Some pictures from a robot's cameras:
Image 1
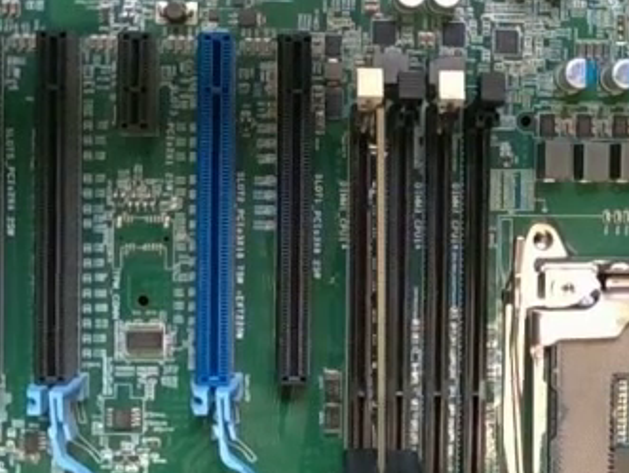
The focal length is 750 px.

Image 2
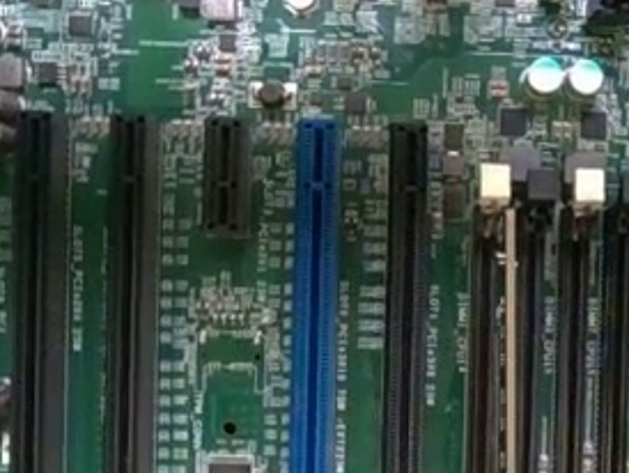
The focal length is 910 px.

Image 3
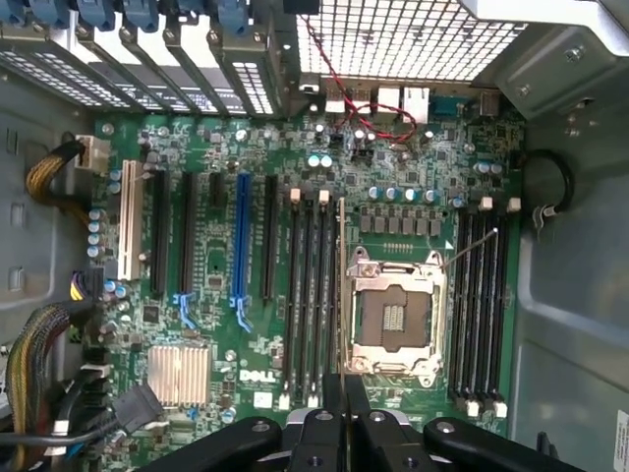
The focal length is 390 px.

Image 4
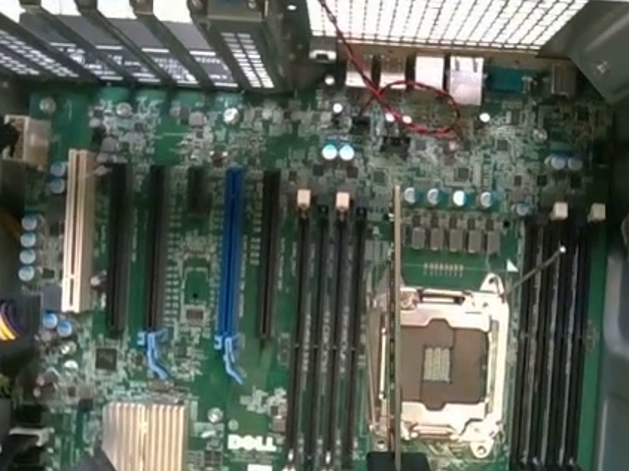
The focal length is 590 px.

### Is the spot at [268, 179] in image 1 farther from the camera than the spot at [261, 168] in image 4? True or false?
False

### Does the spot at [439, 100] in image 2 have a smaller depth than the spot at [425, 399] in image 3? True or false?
True

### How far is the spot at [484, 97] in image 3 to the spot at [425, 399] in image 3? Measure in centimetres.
22.3 cm

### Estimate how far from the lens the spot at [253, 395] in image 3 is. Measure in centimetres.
29.3 cm

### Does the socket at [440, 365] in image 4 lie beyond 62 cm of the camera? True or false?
False

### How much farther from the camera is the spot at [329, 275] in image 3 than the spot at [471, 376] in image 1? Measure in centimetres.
8.6 cm

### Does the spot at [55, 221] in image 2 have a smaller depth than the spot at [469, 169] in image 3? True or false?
True

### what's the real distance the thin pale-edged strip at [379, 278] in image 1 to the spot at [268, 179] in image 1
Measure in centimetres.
3.9 cm

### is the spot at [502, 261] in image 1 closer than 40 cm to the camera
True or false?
True

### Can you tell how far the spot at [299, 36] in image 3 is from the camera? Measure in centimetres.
20.3 cm

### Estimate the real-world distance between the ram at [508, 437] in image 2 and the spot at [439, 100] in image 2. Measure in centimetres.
7.9 cm

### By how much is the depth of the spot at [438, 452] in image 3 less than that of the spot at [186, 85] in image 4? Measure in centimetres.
22.7 cm

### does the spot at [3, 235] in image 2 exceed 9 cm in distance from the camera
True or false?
True

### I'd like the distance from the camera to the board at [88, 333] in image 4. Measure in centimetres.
33.1 cm

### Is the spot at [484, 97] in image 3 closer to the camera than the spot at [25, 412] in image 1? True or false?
False

